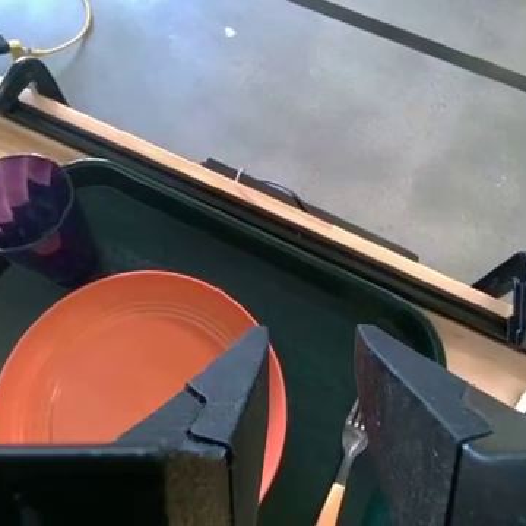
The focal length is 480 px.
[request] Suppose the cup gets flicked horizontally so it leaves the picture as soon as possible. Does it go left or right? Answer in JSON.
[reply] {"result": "left"}
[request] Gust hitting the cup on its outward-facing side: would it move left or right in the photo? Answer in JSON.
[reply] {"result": "right"}
